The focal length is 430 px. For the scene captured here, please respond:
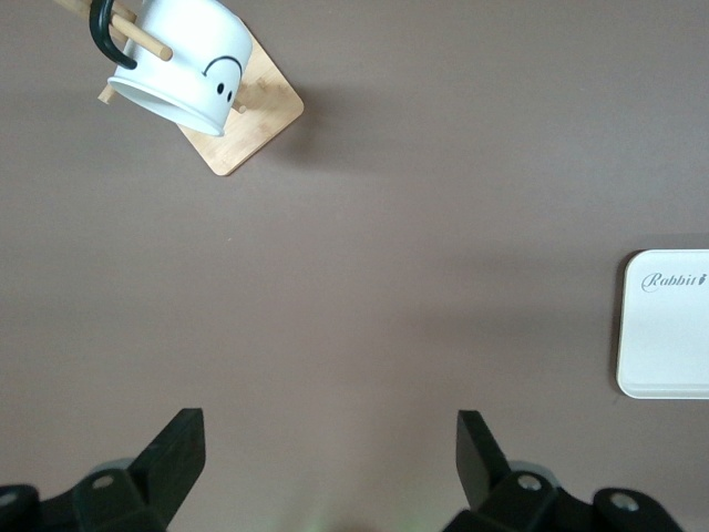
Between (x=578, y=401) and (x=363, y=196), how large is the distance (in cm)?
44.5

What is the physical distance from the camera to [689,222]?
1.950 feet

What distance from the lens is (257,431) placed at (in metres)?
0.678

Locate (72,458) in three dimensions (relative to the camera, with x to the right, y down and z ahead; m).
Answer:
(-0.472, 0.310, 0.704)

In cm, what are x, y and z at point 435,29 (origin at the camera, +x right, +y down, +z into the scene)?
(10.5, -32.6, 57.6)

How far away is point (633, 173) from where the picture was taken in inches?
23.18

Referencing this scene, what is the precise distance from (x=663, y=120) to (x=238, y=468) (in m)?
0.809

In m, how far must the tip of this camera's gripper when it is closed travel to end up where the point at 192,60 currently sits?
0.293

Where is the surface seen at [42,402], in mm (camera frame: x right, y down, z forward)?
(-513, 215, 691)

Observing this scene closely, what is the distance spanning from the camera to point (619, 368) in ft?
2.041

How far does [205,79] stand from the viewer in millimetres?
329

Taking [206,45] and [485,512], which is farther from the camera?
[206,45]

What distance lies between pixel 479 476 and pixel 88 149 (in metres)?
0.704

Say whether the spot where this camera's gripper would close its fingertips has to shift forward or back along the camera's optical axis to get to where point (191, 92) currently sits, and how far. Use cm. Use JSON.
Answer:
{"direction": "forward", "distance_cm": 16.1}

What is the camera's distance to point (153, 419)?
2.248ft

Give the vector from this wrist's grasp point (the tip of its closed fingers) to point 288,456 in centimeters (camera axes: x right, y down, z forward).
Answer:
(-10.0, 23.3, 51.7)

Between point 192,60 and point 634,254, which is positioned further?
point 634,254

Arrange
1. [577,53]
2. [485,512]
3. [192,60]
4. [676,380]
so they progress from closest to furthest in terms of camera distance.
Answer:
1. [485,512]
2. [192,60]
3. [577,53]
4. [676,380]

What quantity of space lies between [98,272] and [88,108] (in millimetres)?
241

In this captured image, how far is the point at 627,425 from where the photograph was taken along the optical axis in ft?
2.111

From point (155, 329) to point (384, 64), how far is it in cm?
51.8

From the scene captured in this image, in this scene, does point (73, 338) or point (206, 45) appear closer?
point (206, 45)

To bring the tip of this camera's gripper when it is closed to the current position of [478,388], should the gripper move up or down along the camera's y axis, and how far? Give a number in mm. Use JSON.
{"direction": "down", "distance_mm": 116}

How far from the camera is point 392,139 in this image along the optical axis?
0.600 m

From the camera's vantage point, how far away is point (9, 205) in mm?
645

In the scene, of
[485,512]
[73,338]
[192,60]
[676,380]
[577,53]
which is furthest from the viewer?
[73,338]

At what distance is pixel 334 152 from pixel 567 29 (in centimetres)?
35.1
